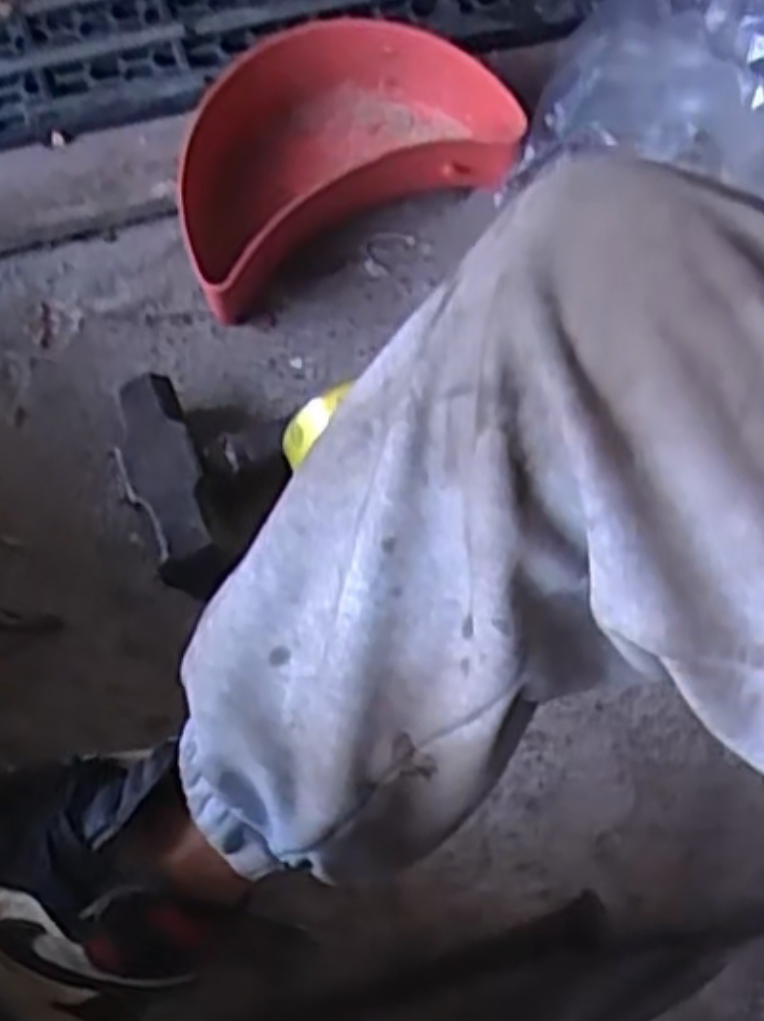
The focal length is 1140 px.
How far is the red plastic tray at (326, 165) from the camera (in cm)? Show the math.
Endpoints: (189, 260), (512, 90)
Physical size: about 25.5 cm
Size in the image = sqrt((512 - 189)^2 + (260 - 90)^2) = 365 px
Distance = focal length * physical size / size in the image = 1140 * 25.5 / 365 = 79.6 cm
